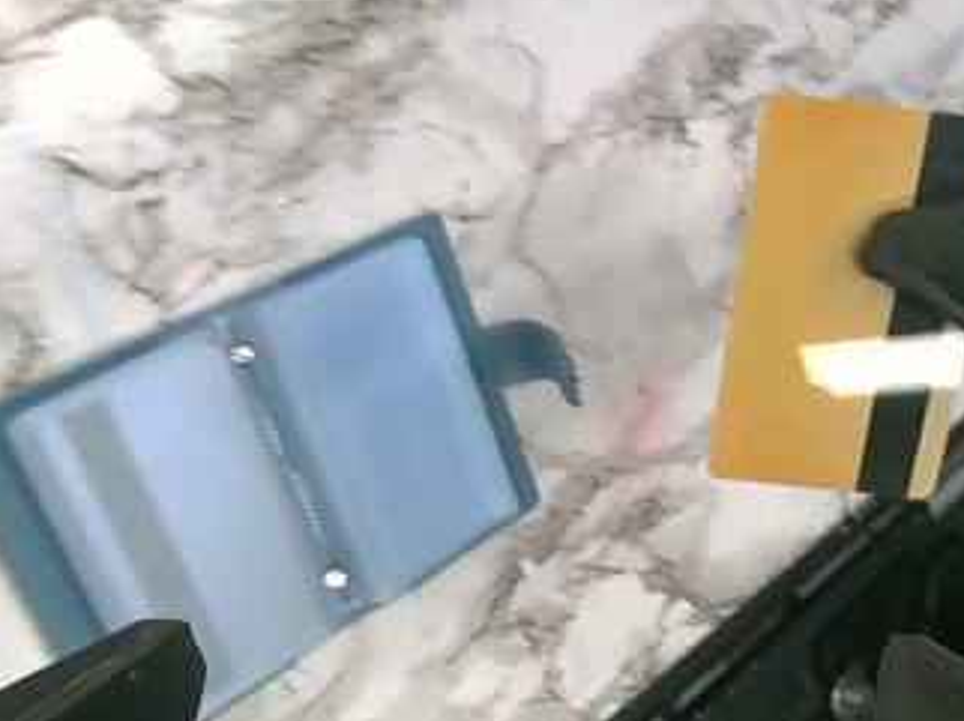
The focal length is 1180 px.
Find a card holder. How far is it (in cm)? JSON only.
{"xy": [249, 474], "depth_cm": 32.3}
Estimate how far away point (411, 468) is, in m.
0.359
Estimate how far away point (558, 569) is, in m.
0.419
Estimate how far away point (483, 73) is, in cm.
37.5
